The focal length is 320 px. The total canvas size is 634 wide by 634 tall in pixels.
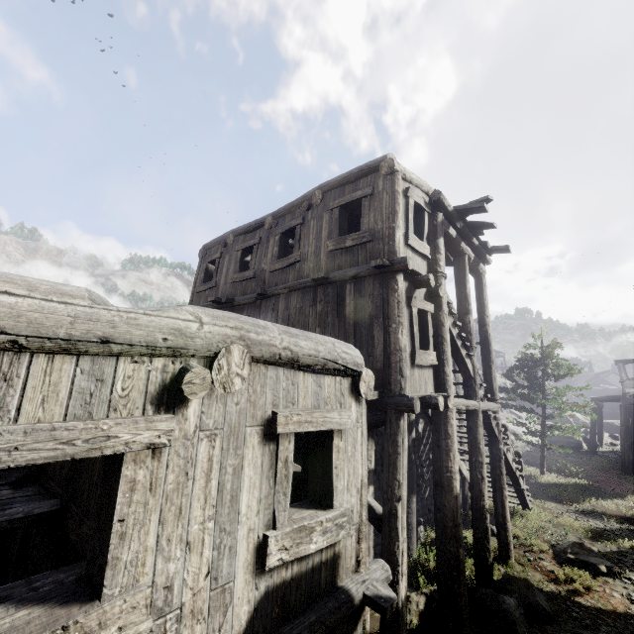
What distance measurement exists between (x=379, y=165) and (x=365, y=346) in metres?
4.38

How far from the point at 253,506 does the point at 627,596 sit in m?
12.3

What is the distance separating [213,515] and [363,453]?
2.28 m

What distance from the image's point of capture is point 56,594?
2084mm

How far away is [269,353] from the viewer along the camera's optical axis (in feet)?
10.7

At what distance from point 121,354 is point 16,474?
8.34 meters

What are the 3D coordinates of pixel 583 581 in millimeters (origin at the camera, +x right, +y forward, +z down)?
(7784, 9242, 7697)

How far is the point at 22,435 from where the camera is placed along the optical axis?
1833 mm

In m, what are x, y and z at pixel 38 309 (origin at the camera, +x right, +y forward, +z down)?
(-1.71, 1.95, -0.05)

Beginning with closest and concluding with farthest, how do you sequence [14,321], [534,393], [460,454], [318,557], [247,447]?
[14,321], [247,447], [318,557], [460,454], [534,393]

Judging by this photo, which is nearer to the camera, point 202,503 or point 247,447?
point 202,503

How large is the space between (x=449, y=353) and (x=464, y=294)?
2986mm

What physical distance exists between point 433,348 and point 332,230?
13.2 feet

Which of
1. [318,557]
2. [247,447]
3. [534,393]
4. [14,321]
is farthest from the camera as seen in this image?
[534,393]

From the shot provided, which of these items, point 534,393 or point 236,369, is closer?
point 236,369

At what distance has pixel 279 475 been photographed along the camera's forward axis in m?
3.20

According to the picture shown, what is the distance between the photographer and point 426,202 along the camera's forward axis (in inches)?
338

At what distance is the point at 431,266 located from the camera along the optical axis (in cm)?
852

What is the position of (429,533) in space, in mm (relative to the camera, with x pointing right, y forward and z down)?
(3788, 10680, 7292)

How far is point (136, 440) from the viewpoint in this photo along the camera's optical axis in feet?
7.34

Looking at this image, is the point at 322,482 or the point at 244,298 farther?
the point at 244,298

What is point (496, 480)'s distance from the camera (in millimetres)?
10477

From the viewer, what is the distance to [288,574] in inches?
126
